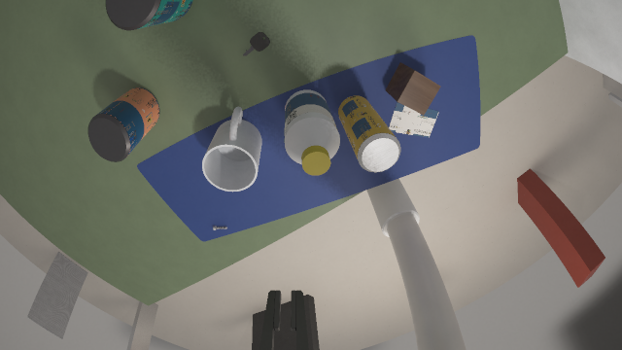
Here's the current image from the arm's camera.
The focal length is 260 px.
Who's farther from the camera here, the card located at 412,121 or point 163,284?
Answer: point 163,284
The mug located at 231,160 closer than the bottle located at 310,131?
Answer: No.
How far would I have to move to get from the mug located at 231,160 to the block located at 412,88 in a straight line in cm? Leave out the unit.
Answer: 30.5
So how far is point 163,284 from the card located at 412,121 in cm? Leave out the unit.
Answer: 80.3
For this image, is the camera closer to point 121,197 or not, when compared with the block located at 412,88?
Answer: No.
